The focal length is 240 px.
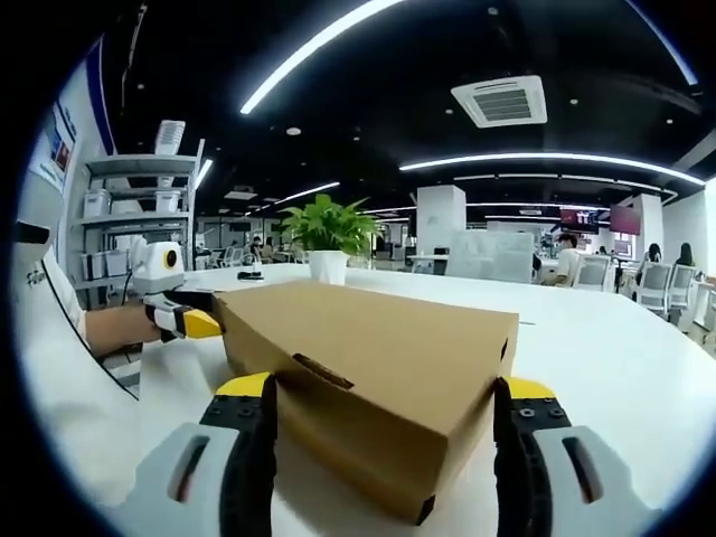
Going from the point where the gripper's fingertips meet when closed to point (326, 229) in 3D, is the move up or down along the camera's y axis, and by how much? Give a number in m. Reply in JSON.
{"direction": "up", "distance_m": 0.201}

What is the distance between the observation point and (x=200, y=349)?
0.865 ft

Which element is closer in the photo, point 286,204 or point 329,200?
point 329,200

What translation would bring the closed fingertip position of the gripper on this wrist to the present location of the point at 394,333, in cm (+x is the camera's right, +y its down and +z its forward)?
(-0.1, -1.9, 0.7)

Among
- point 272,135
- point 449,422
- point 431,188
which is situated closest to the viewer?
point 449,422

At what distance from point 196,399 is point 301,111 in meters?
3.246

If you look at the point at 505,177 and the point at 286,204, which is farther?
the point at 286,204

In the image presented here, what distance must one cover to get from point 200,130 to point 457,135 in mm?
3826

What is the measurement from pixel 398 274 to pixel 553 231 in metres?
5.755

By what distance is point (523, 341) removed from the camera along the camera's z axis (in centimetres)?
32.2

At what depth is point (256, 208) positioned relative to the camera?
18.106ft

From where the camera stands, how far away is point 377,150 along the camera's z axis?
3598mm

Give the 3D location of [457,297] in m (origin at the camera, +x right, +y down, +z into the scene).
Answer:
(0.241, 0.073, 0.674)

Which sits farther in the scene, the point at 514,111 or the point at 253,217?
the point at 253,217

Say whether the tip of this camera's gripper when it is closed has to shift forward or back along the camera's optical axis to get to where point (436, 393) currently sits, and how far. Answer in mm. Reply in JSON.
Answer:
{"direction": "back", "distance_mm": 48}

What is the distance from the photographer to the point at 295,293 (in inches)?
8.96

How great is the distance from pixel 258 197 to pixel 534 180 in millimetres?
6660

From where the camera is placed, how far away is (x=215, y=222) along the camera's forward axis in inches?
197.79

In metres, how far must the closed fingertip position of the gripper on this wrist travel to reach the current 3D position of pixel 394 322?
0.033

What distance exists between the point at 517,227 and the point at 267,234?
6.383 meters

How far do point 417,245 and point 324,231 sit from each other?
495.6 cm

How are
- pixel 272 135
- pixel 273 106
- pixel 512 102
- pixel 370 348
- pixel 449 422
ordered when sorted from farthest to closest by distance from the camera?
pixel 272 135 → pixel 273 106 → pixel 512 102 → pixel 370 348 → pixel 449 422

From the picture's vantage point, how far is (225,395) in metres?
0.077

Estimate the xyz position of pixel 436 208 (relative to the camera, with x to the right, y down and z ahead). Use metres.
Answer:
(1.437, -1.514, 5.327)

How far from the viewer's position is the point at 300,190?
210.61 inches

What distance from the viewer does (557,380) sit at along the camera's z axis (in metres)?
0.195

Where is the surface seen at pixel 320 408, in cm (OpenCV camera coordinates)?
(-2.6, 6.3, 9.3)
